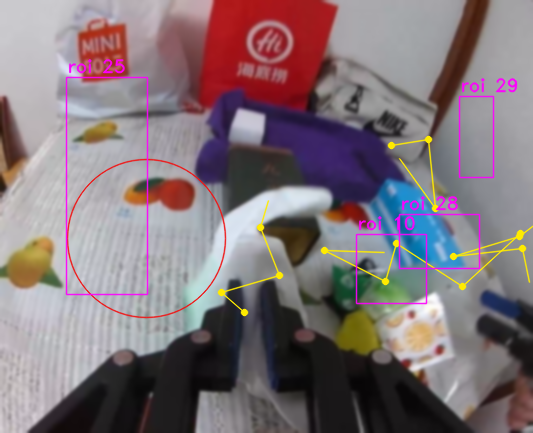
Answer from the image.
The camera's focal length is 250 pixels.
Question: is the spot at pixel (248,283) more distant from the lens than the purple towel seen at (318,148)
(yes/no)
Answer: No

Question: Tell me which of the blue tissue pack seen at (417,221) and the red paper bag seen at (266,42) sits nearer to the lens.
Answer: The blue tissue pack

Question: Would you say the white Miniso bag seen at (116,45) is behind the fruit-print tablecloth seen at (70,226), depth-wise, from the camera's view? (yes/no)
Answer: Yes

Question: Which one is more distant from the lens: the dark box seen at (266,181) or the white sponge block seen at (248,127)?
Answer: The white sponge block

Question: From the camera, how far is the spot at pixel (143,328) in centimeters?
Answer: 16.7 cm

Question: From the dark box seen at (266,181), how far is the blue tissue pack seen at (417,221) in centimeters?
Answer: 20.7 cm

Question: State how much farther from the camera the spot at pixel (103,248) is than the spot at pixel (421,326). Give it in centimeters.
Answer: 3.5 cm

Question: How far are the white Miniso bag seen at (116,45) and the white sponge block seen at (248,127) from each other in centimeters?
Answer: 24.2 cm

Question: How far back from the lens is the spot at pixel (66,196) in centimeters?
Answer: 22.5 cm

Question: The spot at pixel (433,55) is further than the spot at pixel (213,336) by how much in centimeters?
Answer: 45.7 cm

